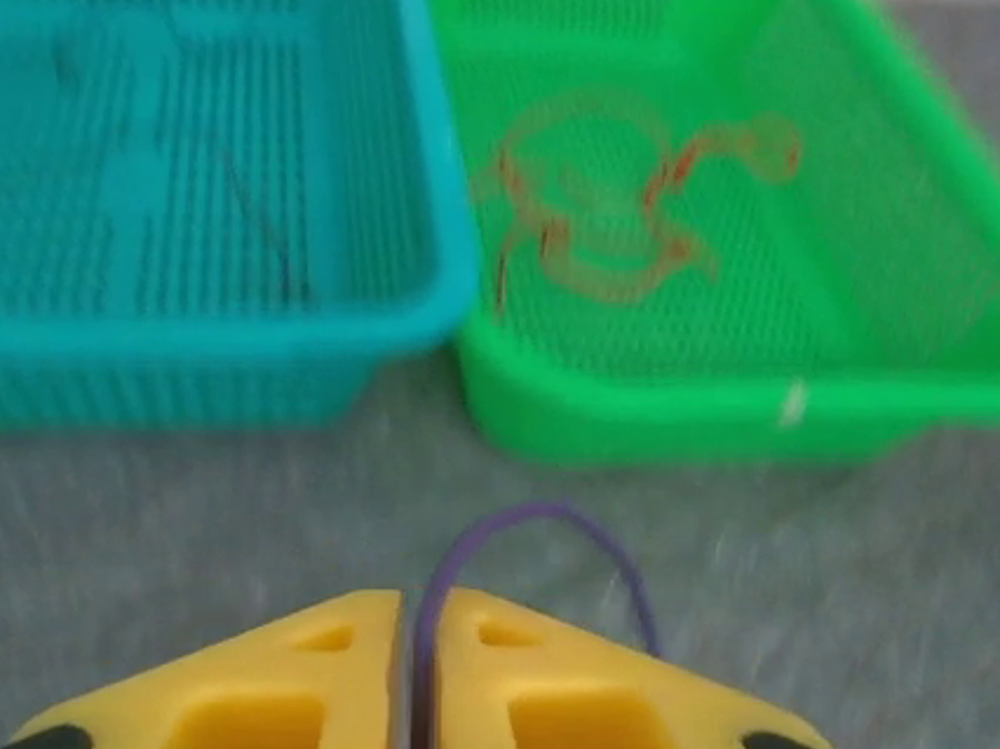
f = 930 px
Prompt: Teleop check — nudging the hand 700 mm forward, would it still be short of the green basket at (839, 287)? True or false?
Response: False.

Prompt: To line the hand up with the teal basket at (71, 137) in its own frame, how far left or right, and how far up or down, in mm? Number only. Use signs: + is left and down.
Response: (175, 61)

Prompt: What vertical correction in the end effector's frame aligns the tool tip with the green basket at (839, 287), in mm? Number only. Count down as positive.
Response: 128

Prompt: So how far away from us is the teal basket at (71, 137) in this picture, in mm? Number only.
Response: 467

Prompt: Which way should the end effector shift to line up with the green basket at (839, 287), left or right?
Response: right

